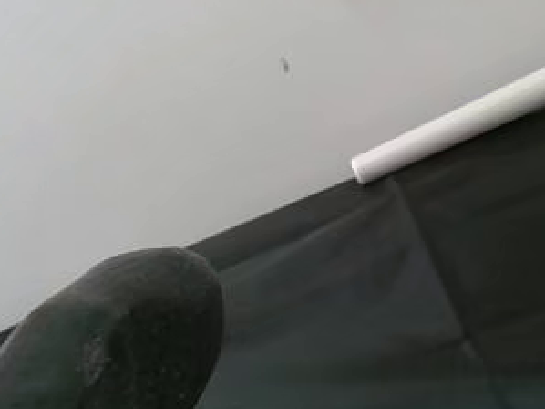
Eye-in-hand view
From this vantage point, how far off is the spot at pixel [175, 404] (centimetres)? 9.1 cm
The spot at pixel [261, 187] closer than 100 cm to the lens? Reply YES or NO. YES
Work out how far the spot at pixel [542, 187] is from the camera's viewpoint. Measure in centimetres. 51.9 cm
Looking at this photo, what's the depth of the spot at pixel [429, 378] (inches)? 14.8 in
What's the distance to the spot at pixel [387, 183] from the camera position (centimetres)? 66.0 cm
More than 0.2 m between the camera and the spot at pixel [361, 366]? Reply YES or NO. YES
